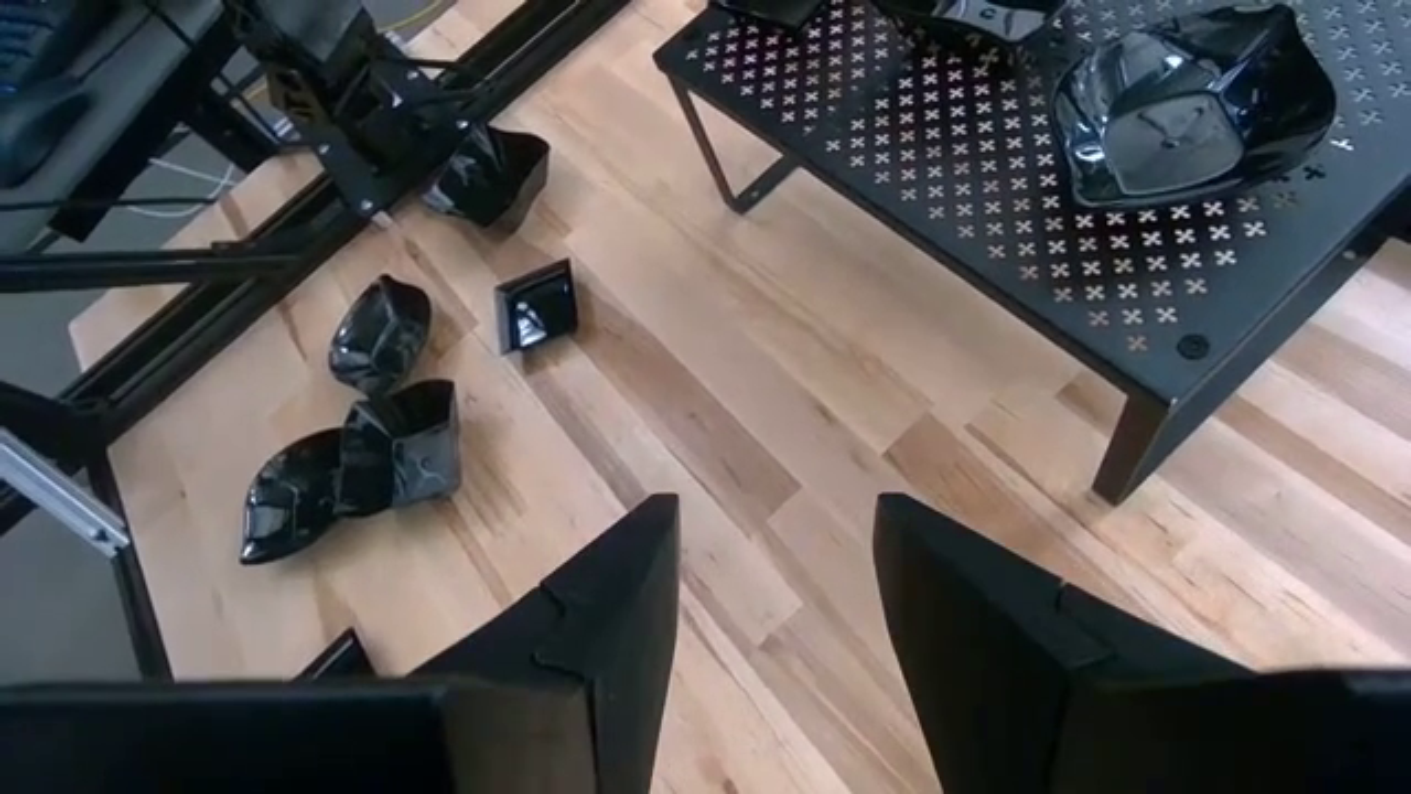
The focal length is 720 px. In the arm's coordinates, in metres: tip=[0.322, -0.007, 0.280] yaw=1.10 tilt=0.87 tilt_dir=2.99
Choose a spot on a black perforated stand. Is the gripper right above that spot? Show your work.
Black perforated stand: at (1173, 290)
Where the gripper would land: (947, 677)
Error right in the picture ~ 0.108 m
Error up in the picture ~ 0.121 m
Picture right, in the arm's axes = (cos(yaw), sin(yaw)) = (cos(1.10), sin(1.10)) = (0.454, 0.891)
Picture up, in the arm's axes = (-sin(yaw), cos(yaw)) = (-0.891, 0.454)
Move = error right * picture right + error up * picture up = 0.108 * (0.454, 0.891) + 0.121 * (-0.891, 0.454) = (-0.059, 0.151) m
Goal = tip + move = (0.322, -0.007) + (-0.059, 0.151) = (0.263, 0.144) m
Length of the move = sqrt((-0.059)**2 + 0.151**2) = 0.162 m
Lined up (within 0.02 m)? 0.162 >= 0.02, so no
